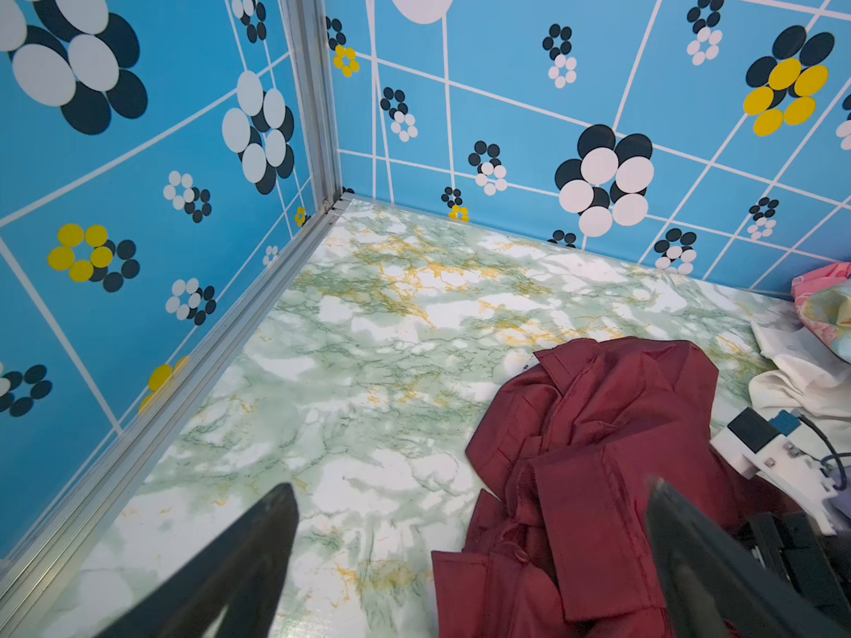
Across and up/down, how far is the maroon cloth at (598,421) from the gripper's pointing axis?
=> right by 13.6 centimeters, then down by 18.0 centimeters
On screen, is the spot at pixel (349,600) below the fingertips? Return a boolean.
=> true
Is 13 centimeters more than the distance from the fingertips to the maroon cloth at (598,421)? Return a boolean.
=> false
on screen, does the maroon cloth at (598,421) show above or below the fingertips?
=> above
